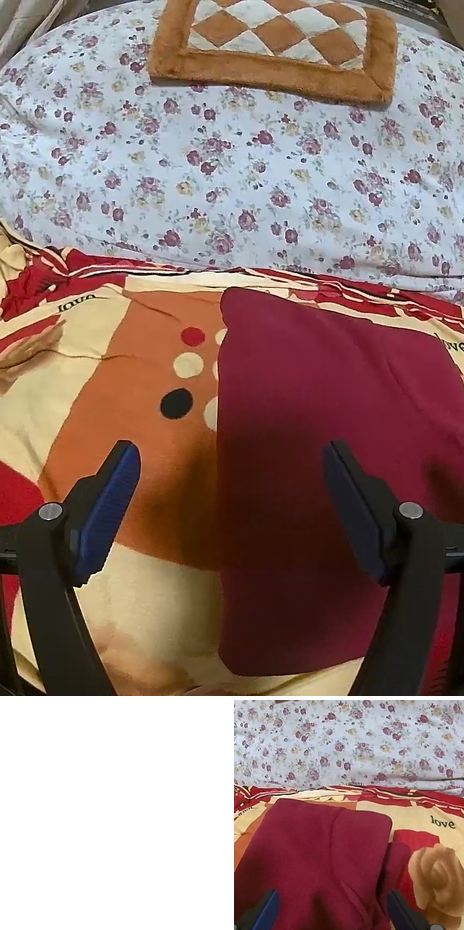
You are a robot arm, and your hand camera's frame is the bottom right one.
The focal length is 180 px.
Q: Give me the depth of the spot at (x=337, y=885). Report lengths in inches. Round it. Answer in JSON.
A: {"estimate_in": 6}
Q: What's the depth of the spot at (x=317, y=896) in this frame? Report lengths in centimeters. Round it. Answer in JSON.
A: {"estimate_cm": 15}
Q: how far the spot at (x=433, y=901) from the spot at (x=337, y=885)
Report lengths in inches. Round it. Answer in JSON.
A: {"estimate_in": 5}
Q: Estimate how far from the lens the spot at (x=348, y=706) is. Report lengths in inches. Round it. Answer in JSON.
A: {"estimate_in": 18}
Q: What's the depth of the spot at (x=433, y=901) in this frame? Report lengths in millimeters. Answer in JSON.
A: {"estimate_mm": 182}
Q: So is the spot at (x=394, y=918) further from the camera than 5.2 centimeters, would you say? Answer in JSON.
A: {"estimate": true}
